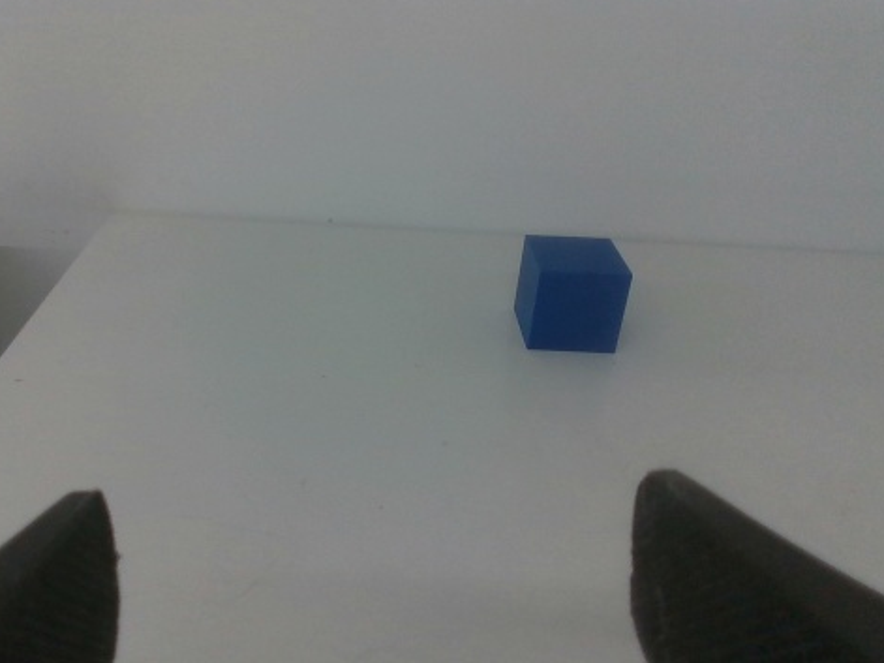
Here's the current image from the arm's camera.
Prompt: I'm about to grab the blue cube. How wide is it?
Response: about 6.1 cm

